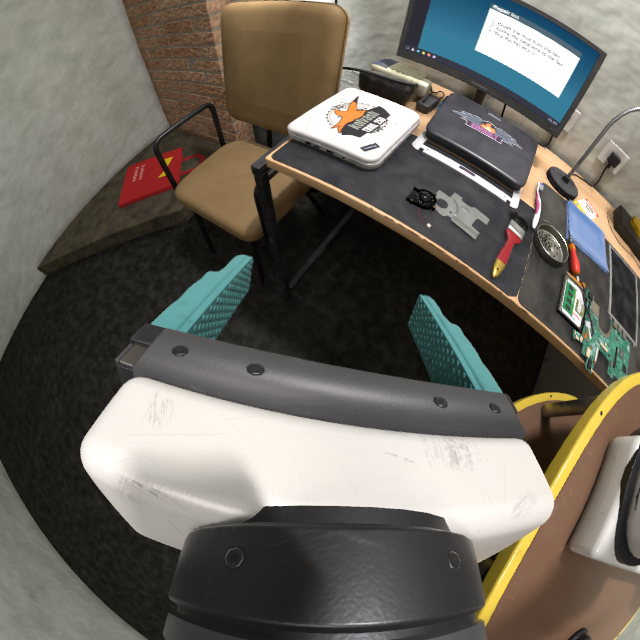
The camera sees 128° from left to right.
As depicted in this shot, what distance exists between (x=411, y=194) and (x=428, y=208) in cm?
4.1

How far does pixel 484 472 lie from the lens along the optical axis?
0.166 ft

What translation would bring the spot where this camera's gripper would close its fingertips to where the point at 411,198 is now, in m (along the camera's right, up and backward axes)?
(0.149, 0.192, -0.263)

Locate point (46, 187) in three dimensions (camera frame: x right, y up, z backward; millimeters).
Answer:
(-1533, 743, -945)

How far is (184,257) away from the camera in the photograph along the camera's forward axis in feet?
4.122

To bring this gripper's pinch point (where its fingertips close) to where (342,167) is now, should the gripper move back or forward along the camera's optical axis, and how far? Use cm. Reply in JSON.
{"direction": "forward", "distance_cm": 28.4}

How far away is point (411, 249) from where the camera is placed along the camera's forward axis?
128.4 cm

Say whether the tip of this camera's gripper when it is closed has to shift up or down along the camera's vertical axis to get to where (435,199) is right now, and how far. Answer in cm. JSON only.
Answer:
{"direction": "up", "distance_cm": 19.3}

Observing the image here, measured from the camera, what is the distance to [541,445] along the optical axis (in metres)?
0.389

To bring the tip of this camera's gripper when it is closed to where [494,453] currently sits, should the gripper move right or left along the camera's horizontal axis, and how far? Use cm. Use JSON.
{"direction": "right", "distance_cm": 3.4}

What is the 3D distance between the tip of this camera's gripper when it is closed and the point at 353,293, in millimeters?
1035

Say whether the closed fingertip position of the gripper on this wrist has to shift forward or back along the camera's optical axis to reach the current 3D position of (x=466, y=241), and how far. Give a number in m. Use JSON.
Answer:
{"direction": "forward", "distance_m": 0.240}

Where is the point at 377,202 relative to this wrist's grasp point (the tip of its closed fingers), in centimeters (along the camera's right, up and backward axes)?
(8.7, 17.8, -25.8)

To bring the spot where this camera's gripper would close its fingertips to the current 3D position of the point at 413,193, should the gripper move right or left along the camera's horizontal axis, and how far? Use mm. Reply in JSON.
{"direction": "right", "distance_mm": 156}

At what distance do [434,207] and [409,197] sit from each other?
0.047 meters

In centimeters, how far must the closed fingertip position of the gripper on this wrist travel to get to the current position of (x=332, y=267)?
108.2

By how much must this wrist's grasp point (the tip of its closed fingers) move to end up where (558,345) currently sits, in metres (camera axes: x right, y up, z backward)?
(0.415, -0.064, -0.198)

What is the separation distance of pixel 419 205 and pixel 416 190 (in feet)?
0.126

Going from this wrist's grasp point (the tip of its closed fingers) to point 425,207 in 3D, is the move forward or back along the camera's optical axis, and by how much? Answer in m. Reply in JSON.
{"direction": "forward", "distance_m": 0.251}

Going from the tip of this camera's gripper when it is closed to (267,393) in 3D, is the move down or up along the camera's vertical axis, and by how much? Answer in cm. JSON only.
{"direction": "down", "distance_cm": 3.5}
